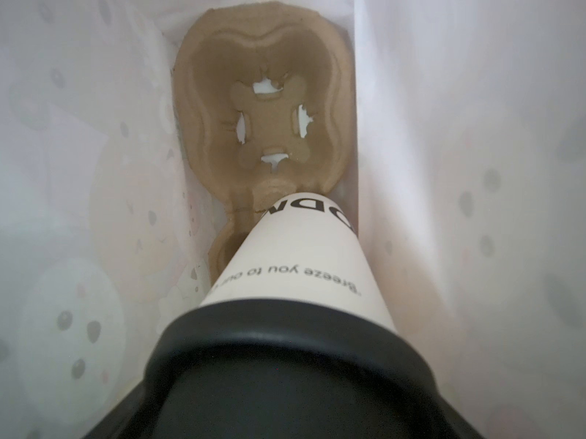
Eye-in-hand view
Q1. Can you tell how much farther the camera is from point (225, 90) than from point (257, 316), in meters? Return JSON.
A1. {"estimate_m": 0.114}

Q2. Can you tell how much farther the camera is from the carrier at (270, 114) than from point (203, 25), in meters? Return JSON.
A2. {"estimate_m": 0.037}

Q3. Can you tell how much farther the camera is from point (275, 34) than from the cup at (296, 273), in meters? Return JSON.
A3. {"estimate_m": 0.073}

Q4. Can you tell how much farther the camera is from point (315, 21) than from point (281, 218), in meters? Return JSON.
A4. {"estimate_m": 0.026}

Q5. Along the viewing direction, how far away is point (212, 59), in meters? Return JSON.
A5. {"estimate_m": 0.154}

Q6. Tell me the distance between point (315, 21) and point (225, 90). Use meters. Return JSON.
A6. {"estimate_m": 0.070}

